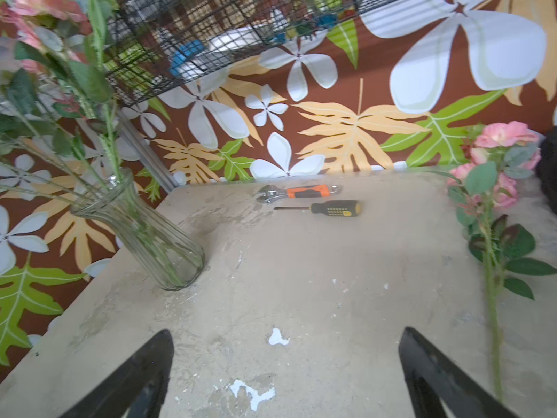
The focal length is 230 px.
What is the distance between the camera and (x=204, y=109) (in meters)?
0.581

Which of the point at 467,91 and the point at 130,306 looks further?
the point at 130,306

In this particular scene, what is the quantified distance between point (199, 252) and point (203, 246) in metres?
0.041

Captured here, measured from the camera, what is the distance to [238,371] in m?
0.318

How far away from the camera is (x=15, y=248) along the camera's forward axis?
0.546 m

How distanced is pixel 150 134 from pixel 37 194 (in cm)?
30.0

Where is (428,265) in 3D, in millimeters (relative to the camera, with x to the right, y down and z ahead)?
(202, 72, 312)

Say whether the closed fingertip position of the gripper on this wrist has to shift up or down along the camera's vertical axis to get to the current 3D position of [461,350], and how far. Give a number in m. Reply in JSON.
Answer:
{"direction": "down", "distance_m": 0.089}

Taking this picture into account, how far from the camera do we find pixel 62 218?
0.615 m

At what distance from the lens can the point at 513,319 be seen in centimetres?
24.1

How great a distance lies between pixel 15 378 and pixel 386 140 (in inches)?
33.93

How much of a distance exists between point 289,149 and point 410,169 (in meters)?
0.267

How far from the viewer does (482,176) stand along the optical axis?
0.978 feet

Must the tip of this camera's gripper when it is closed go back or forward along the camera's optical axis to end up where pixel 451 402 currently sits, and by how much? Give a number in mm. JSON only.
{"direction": "back", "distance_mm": 30}

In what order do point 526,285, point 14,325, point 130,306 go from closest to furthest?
1. point 526,285
2. point 130,306
3. point 14,325

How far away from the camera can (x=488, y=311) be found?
0.836 ft

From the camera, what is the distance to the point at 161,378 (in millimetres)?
89

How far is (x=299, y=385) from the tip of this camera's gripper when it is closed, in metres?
0.235

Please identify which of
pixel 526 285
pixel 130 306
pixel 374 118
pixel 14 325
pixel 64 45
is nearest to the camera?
pixel 526 285

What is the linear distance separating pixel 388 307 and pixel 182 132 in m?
0.640

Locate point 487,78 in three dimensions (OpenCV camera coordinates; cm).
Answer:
(30.7, -17.9, 33.5)

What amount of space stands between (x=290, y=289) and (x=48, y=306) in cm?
64.0

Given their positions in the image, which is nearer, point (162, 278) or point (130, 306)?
point (162, 278)

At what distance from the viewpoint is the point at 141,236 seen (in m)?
0.407

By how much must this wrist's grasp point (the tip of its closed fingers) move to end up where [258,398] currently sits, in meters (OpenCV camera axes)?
(-0.028, 0.166, 0.192)

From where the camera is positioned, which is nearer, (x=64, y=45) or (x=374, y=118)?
(x=64, y=45)

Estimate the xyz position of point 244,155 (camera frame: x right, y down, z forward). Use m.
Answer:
(-0.092, -0.134, 0.638)
